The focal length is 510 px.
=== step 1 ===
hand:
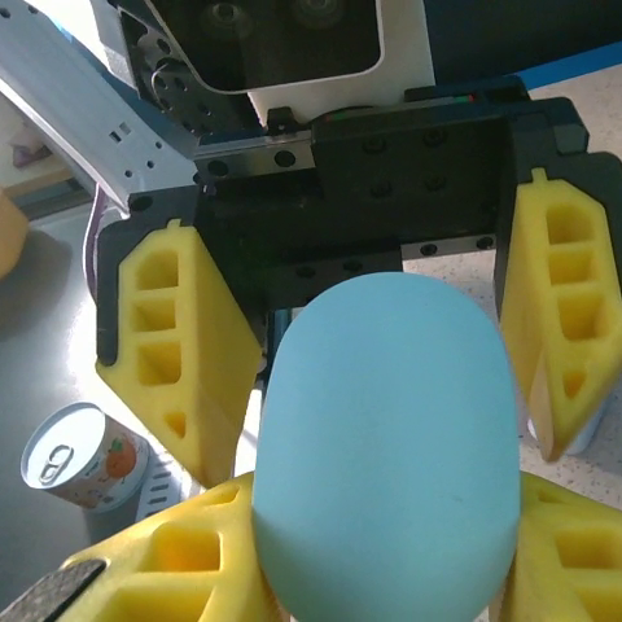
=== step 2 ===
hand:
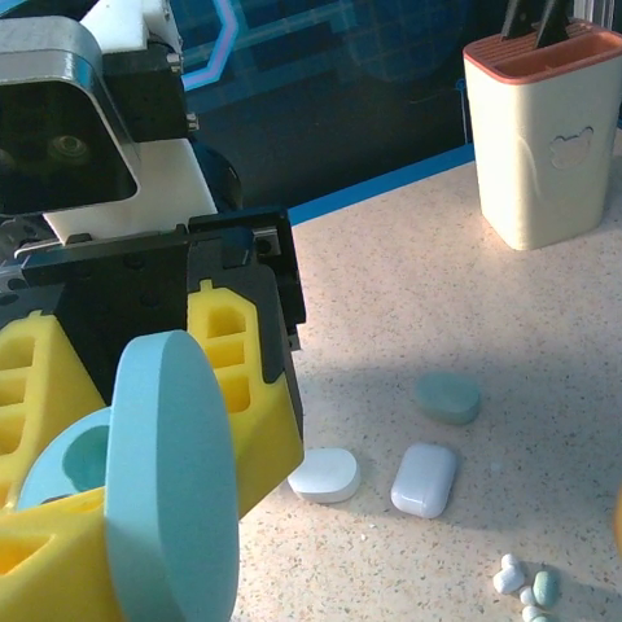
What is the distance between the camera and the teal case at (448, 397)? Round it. Roughly 44 cm from the viewpoint.
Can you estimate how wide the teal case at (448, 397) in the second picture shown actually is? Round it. I'd say 6 cm.
